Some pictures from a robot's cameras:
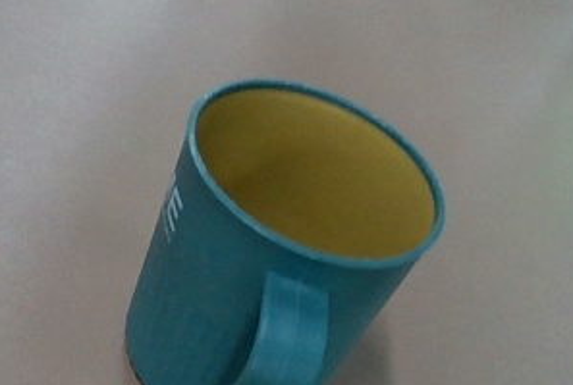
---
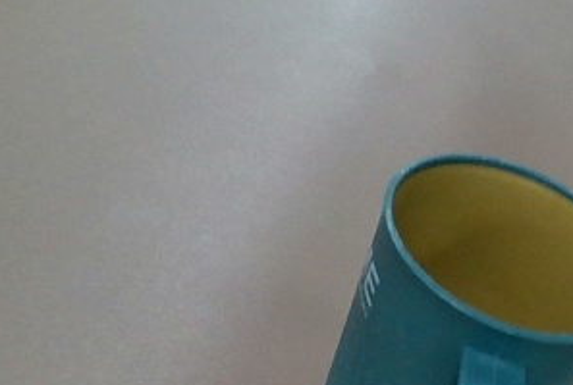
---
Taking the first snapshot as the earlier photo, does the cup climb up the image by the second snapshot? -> no
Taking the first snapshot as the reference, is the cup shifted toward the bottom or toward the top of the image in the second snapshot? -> toward the bottom
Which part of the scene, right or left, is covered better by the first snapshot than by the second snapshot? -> right
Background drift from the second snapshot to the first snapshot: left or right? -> left
